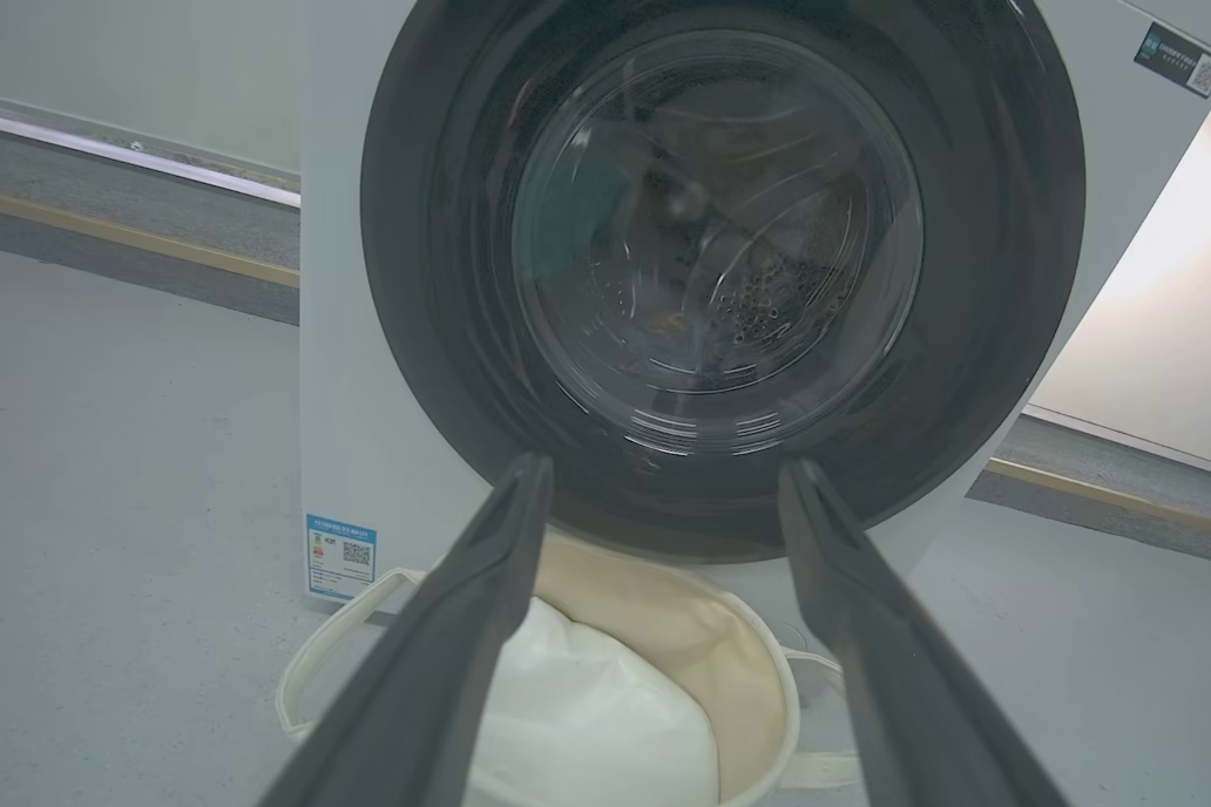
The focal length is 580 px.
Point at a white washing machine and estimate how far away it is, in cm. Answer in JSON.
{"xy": [716, 236], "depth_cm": 46.6}
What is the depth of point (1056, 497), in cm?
135.5
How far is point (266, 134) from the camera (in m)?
1.274
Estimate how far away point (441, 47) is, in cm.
35.0
